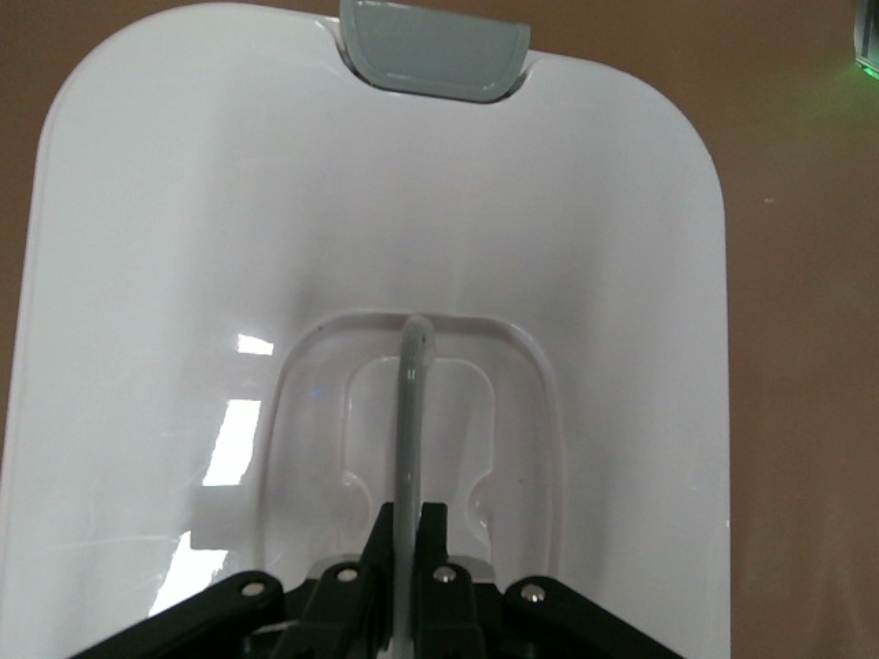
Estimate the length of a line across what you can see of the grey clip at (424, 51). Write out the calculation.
Actual size ≈ 6.7 cm
Opposite edges: (344, 38), (521, 67)
Size in the image = √((521 − 344)² + (67 − 38)²) = 179 px
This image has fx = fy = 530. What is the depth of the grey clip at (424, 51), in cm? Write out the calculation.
Distance = focal length × actual size ÷ size in the image = 530 × 6.7 ÷ 179 = 19.8 cm
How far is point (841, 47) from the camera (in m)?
0.51
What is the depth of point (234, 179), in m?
0.20
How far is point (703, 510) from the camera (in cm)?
19.8
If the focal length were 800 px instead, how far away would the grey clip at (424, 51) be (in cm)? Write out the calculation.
Distance = focal length × actual size ÷ size in the image = 800 × 6.7 ÷ 179 = 29.9 cm
